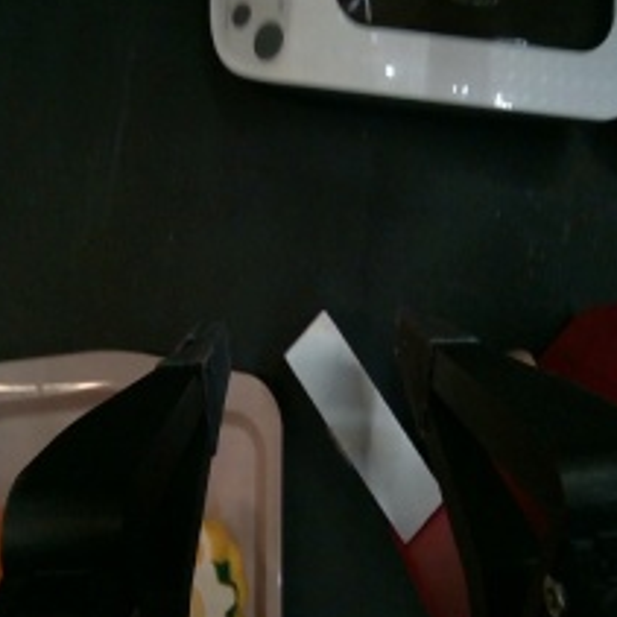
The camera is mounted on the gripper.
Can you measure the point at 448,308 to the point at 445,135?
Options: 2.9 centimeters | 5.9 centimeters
5.9 centimeters
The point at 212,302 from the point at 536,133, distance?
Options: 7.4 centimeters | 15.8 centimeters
15.8 centimeters
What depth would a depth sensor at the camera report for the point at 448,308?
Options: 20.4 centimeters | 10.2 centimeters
20.4 centimeters
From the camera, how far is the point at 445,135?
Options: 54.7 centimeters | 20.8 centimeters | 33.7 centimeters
20.8 centimeters
